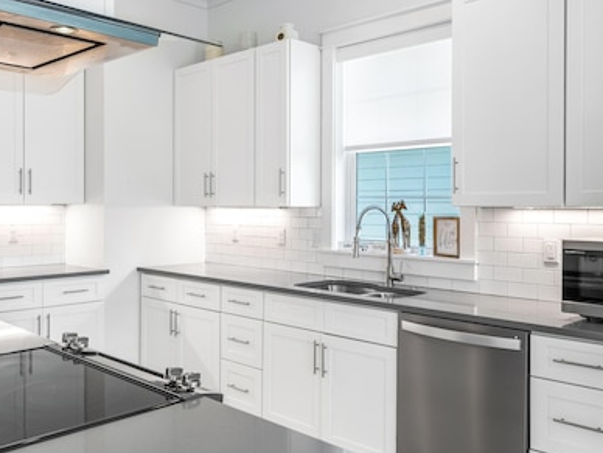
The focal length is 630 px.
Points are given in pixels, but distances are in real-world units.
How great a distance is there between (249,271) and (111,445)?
3.10 m

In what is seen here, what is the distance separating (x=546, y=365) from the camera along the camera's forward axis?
8.22 ft

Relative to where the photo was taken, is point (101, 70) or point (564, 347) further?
point (101, 70)

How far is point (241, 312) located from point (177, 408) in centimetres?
234

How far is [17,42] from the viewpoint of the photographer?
174 cm

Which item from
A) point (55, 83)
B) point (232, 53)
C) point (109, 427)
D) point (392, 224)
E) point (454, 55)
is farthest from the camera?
point (232, 53)

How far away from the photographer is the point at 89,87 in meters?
4.42

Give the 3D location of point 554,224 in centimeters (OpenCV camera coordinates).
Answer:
(118, -1, 308)

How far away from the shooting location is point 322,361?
3.36 metres

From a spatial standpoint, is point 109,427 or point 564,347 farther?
point 564,347

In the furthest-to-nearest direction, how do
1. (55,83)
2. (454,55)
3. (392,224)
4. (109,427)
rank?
(392,224) > (454,55) > (55,83) > (109,427)

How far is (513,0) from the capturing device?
9.30ft

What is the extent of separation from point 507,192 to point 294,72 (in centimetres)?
165

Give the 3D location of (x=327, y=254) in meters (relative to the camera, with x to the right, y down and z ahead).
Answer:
(0.16, 0.18, 4.12)

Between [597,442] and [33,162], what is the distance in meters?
3.59

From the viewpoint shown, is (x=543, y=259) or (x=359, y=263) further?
(x=359, y=263)

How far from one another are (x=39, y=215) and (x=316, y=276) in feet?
6.85

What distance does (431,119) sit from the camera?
3633mm

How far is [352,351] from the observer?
126 inches

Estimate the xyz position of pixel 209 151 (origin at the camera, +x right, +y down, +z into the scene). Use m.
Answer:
(-0.66, -0.53, 4.45)

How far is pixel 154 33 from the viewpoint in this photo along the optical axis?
1.81 m

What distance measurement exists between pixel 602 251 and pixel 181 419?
1.83 m

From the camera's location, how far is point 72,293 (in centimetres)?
415
